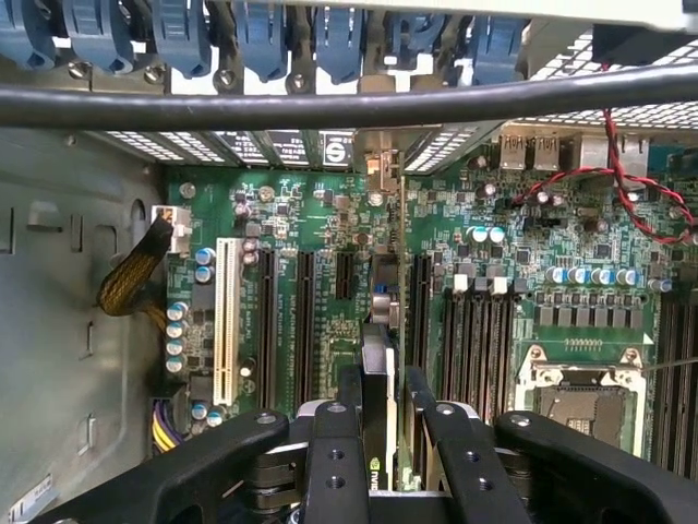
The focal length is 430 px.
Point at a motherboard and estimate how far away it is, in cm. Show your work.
Position in the image: (534, 311)
Endpoints: (166, 289), (679, 316)
Apparent span = √((679 - 166)² + (316 - 289)²) = 514 px
Physical span ≈ 28.6 cm
Depth = focal length × physical span / apparent span = 430 × 28.6 / 514 = 23.9 cm
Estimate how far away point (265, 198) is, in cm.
23.1
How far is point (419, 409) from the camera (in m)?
0.117
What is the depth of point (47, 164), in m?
0.143
